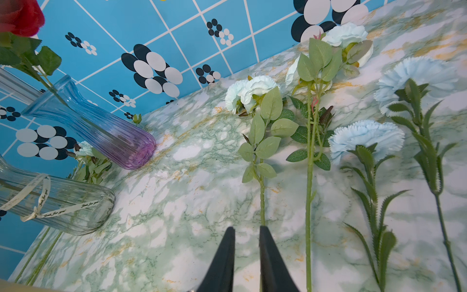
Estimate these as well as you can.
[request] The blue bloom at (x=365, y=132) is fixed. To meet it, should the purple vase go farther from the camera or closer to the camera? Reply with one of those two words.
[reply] Closer.
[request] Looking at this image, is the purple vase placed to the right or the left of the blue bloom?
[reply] Left.
